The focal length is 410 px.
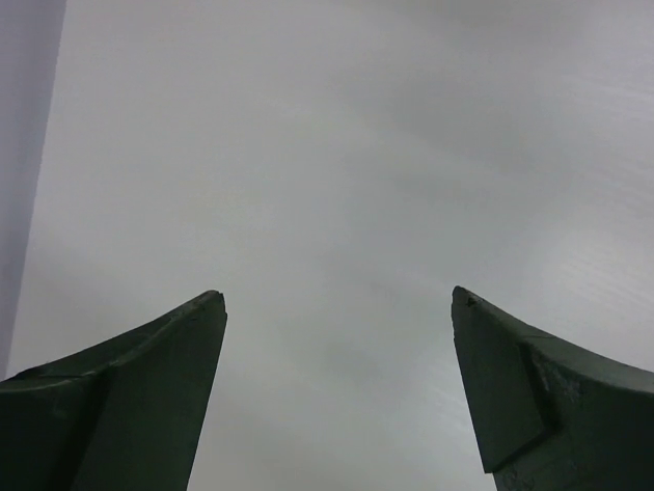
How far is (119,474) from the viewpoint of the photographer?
8.0 centimetres

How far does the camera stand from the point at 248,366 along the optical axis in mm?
390

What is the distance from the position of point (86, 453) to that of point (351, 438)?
317mm

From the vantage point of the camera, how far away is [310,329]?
35.6cm

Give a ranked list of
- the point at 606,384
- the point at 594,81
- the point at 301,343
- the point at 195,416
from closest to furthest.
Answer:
the point at 606,384 → the point at 195,416 → the point at 594,81 → the point at 301,343

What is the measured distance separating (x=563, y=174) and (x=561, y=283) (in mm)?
73

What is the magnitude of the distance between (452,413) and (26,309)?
55.0 cm

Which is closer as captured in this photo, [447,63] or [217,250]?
[447,63]

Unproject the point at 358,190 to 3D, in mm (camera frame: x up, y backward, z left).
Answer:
(44, -323, -25)

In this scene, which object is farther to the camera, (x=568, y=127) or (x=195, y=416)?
(x=568, y=127)

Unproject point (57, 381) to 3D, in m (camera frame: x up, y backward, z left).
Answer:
(-0.022, -0.067, 0.044)

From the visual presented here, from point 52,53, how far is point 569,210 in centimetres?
55.0

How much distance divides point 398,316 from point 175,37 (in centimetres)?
32.8

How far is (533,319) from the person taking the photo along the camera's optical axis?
27.8 centimetres

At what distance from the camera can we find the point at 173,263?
41.6 centimetres

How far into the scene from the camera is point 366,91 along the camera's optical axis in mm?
312

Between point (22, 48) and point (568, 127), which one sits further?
point (22, 48)

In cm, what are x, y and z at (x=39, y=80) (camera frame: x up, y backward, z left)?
(19.0, -46.7, 33.0)

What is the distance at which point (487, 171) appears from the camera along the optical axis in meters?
0.281

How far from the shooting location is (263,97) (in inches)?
13.80

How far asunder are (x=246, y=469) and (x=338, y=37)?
0.409 metres

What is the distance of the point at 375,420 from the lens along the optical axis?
33.9 centimetres

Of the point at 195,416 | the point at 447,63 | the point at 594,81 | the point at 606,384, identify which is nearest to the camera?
the point at 606,384
